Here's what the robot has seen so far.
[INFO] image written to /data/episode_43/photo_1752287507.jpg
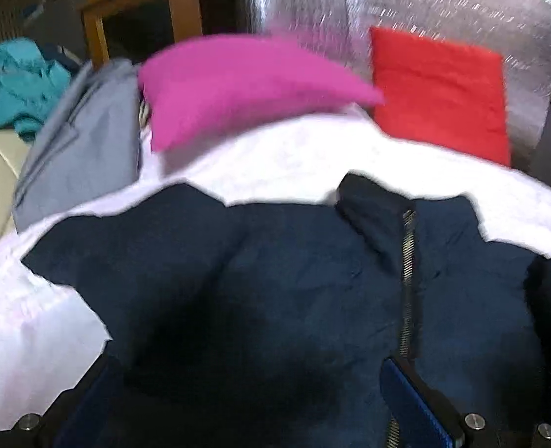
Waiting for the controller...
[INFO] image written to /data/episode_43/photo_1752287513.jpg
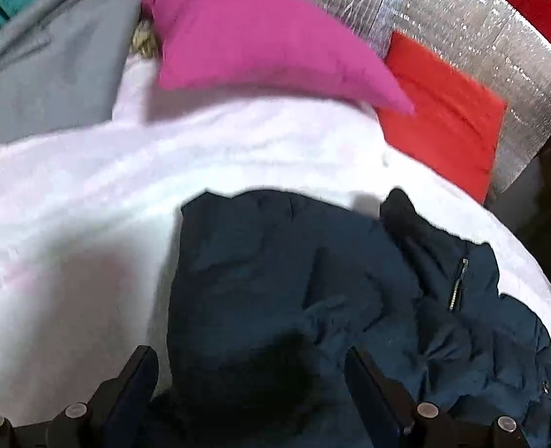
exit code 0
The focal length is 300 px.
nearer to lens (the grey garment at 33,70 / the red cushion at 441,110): the grey garment
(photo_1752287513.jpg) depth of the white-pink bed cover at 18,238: 7 inches
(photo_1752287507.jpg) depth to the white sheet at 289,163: 15 inches
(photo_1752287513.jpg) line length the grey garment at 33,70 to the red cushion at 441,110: 31 inches
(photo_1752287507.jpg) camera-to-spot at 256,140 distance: 17 inches
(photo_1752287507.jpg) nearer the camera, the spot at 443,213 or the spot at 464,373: the spot at 464,373
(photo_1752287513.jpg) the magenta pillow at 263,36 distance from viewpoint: 12 inches
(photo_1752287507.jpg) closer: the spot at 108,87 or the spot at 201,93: the spot at 201,93
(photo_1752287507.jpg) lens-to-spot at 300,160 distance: 15 inches
